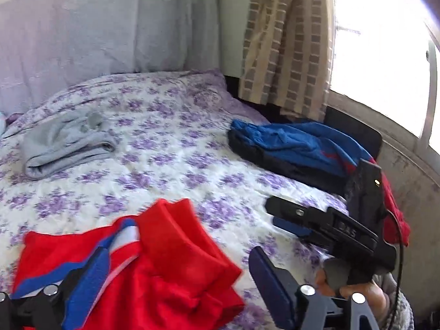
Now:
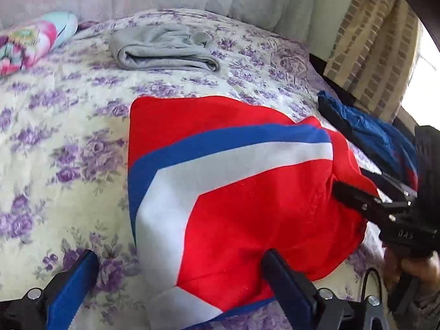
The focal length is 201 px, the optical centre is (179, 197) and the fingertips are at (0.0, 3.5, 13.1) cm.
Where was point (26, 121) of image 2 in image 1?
out of view
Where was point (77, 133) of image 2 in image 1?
[2, 265]
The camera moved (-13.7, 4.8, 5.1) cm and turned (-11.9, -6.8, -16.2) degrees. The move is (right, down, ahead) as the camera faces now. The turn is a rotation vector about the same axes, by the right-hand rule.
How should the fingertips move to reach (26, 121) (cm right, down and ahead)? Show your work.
Same point in image 1: out of view, so can't triangulate
Depth ≈ 17.6 cm
Right of the camera ≈ -18.4 cm
Down from the camera ≈ -9.1 cm
From the fingertips = (right, down, depth) − fingertips = (-18.4, -9.1, 17.6) − (0.0, 3.5, 13.1) = (-18.4, -12.6, 4.5) cm
Between the fingers? no
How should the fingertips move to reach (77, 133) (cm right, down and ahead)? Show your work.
Same point in image 1: (2, 265)
Lens distortion: too large to triangulate
Depth ≈ 17.6 cm
Right of the camera ≈ -10.3 cm
Down from the camera ≈ -6.4 cm
From the fingertips = (right, down, depth) − fingertips = (-10.3, -6.4, 17.6) − (0.0, 3.5, 13.1) = (-10.3, -9.9, 4.5) cm
Between the fingers? no
